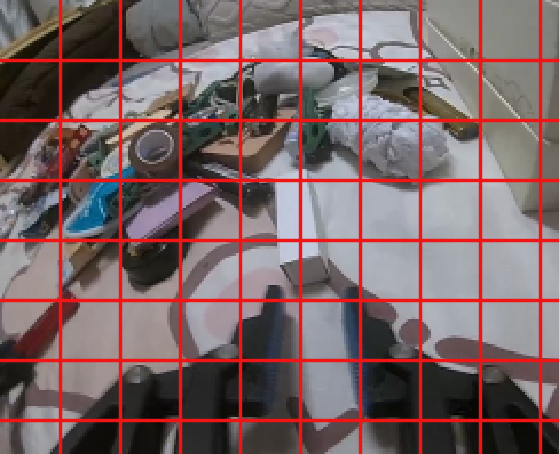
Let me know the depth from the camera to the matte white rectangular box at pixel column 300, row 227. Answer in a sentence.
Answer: The matte white rectangular box at pixel column 300, row 227 appears at a camera distance of 14.2 cm.
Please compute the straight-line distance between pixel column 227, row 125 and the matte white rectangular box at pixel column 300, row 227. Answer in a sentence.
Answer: Measured point to point, pixel column 227, row 125 and the matte white rectangular box at pixel column 300, row 227 are 13.7 cm apart.
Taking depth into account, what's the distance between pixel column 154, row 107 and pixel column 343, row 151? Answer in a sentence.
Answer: The distance from pixel column 154, row 107 to pixel column 343, row 151 is 33.3 cm.
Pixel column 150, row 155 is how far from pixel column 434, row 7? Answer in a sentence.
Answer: From pixel column 434, row 7 to pixel column 150, row 155 it is 32.3 cm.
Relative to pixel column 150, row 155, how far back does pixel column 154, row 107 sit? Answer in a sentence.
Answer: Relative to the camera, pixel column 154, row 107 is deeper than pixel column 150, row 155 by 19.5 cm.
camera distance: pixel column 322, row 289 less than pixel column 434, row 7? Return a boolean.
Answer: true
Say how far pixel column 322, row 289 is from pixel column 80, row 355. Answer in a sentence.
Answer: The 3D distance between pixel column 322, row 289 and pixel column 80, row 355 comes to 15.6 cm.
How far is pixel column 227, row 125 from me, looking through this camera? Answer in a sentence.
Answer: The distance between the camera and pixel column 227, row 125 comes out to 23.6 cm.
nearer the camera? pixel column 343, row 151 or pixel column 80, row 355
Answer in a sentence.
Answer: Of pixel column 343, row 151 and pixel column 80, row 355, the lower depth value goes to pixel column 80, row 355.
